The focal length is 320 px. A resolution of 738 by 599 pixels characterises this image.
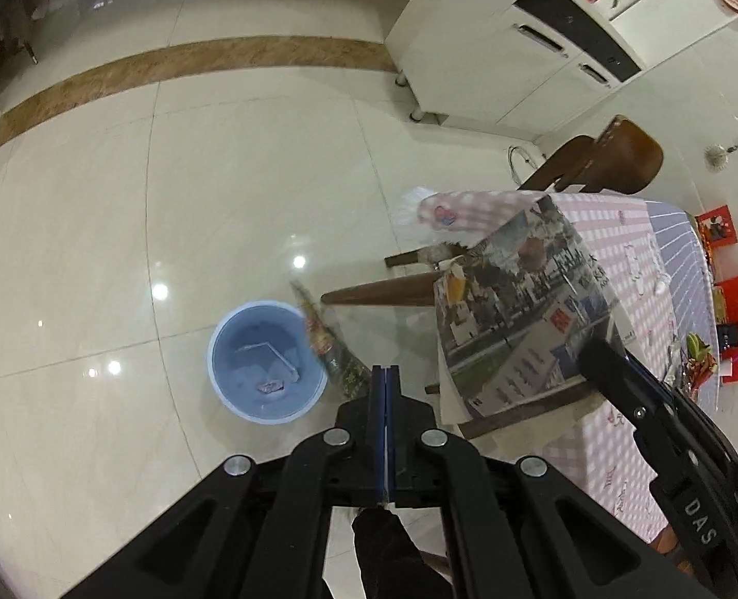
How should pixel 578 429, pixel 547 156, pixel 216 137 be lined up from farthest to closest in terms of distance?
pixel 547 156 > pixel 216 137 > pixel 578 429

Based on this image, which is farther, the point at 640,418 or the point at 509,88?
the point at 509,88

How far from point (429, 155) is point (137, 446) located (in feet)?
4.714

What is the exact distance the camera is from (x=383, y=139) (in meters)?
1.115

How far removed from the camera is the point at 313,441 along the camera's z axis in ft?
0.259

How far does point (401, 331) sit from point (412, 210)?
0.621 m

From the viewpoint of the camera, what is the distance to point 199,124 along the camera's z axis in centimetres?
86.0

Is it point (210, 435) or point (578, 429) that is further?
point (210, 435)

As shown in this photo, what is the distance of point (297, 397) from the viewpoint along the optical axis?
70.0cm

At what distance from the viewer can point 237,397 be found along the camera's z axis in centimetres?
66.6

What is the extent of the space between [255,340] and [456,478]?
0.798 metres

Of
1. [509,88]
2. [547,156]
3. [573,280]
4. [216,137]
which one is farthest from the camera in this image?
[547,156]

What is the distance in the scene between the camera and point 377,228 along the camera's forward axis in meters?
1.026

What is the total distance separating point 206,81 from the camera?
35.04 inches

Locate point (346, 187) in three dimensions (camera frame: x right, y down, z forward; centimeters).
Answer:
(-7.8, -37.2, 101.2)

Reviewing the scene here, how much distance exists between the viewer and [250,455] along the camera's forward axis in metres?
0.750

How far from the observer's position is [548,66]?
836 millimetres

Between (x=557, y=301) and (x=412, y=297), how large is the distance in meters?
0.449

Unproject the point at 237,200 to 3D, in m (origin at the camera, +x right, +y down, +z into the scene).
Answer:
(-0.400, -0.295, 0.872)

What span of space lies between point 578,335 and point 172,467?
3.105 feet

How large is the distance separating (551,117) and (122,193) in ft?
6.134

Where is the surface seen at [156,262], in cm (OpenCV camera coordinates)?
(-60.6, -10.2, 75.2)

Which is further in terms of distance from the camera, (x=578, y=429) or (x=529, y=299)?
(x=578, y=429)
